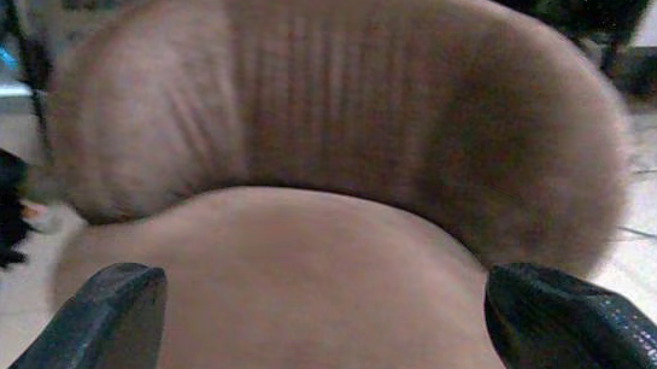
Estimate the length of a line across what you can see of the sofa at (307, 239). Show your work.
Actual span ≈ 76.1 cm
Endpoints: (72, 239), (609, 239)
Apparent span = 609 - 72 = 537 px
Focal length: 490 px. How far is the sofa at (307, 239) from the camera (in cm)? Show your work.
Distance = focal length * actual span / apparent span = 490 * 76.1 / 537 = 69.4 cm
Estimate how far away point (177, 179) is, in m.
0.832
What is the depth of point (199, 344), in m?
0.572
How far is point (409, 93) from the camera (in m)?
0.811
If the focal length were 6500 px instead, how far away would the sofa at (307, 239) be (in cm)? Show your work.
Distance = focal length * actual span / apparent span = 6500 * 76.1 / 537 = 921.1 cm
